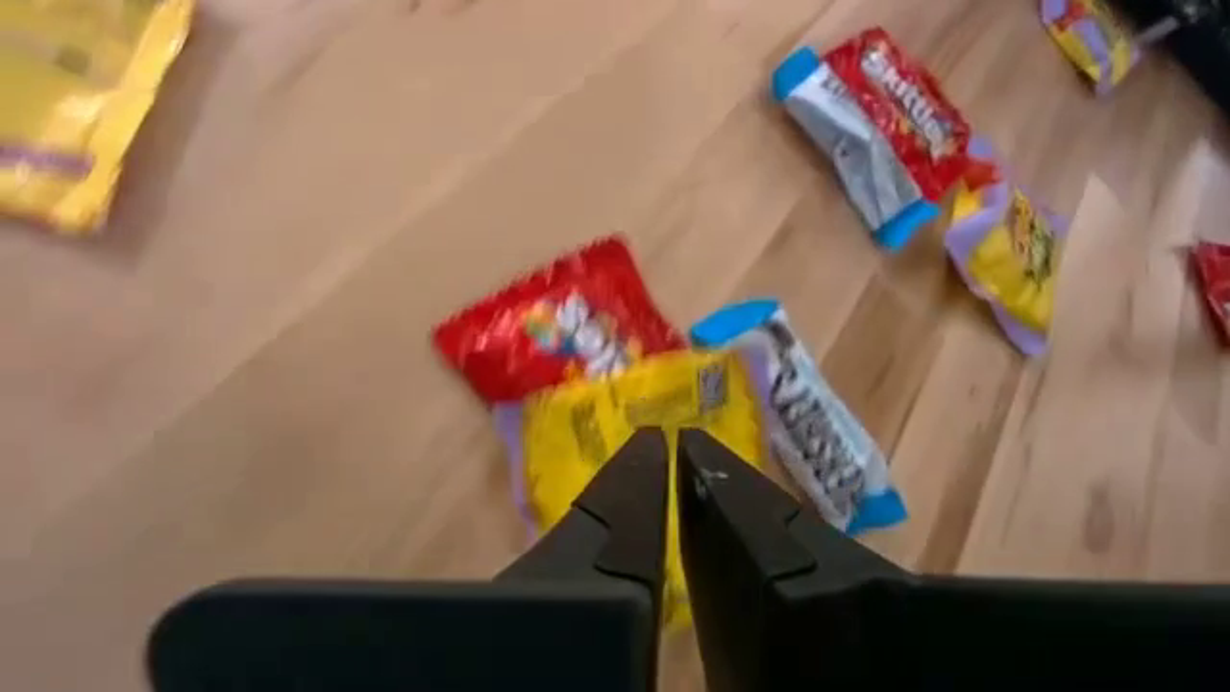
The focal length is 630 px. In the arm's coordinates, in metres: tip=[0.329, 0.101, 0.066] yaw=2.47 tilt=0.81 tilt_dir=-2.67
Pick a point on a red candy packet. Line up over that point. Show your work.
Red candy packet: at (569, 325)
Where the gripper would land: (548, 508)
Gap right in the image ~ 0.000 m
Gap up in the image ~ 0.050 m
Image right, in the arm's axes = (cos(yaw), sin(yaw)) = (cos(2.47), sin(2.47)) = (-0.783, 0.622)
Image up, in the arm's axes = (-sin(yaw), cos(yaw)) = (-0.622, -0.783)
Move = gap right * image right + gap up * image up = 0.000 * (-0.783, 0.622) + 0.050 * (-0.622, -0.783) = (-0.031, -0.039) m
Goal = tip + move = (0.329, 0.101) + (-0.031, -0.039) = (0.298, 0.062) m
Length of the move = sqrt((-0.031)**2 + (-0.039)**2) = 0.050 m
Already lined up (within 0.02 m)? 0.050 >= 0.02, so no
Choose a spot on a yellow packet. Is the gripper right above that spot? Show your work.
Yellow packet: at (87, 49)
Where the gripper would land: (548, 508)
Gap right in the image ~ -0.128 m
Gap up in the image ~ 0.101 m
Image right, in the arm's axes = (cos(yaw), sin(yaw)) = (cos(2.47), sin(2.47)) = (-0.783, 0.622)
Image up, in the arm's axes = (-sin(yaw), cos(yaw)) = (-0.622, -0.783)
Move = gap right * image right + gap up * image up = -0.128 * (-0.783, 0.622) + 0.101 * (-0.622, -0.783) = (0.037, -0.159) m
Goal = tip + move = (0.329, 0.101) + (0.037, -0.159) = (0.366, -0.058) m
Length of the move = sqrt(0.037**2 + (-0.159)**2) = 0.163 m
Lined up (within 0.02 m)? 0.163 >= 0.02, so no
